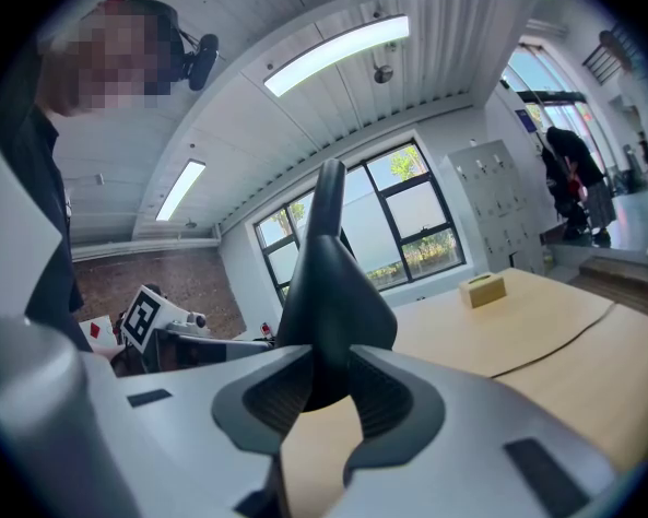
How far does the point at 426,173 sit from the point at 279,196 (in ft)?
8.332

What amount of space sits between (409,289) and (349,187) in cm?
192.4

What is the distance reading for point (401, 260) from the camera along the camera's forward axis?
2.469m

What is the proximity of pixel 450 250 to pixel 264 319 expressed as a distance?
149.59 inches

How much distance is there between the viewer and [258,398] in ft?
0.210

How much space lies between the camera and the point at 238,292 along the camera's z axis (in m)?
3.611

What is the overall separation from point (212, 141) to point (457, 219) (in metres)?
3.286

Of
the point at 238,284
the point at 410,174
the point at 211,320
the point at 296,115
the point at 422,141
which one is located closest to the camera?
the point at 296,115

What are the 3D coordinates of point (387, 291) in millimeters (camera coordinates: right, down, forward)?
(1017, 516, 2508)

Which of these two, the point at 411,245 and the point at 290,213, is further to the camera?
the point at 290,213

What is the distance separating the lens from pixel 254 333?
3583 millimetres

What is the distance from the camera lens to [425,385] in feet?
0.202

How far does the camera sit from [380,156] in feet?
7.957

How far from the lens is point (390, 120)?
6.425 ft

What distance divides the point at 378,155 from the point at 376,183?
1.590 feet

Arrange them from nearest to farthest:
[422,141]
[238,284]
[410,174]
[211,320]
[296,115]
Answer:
[296,115]
[422,141]
[410,174]
[211,320]
[238,284]

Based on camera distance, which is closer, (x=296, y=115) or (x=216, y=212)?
(x=296, y=115)

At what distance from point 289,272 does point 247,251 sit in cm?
100.9

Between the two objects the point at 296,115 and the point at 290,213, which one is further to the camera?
the point at 290,213

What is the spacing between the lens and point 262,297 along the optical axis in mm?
3351

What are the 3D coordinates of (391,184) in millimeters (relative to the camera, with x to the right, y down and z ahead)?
(1084, -1224, 2436)

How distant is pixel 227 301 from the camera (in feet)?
11.369

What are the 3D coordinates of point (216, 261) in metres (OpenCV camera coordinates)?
(-2.545, 0.046, 3.567)
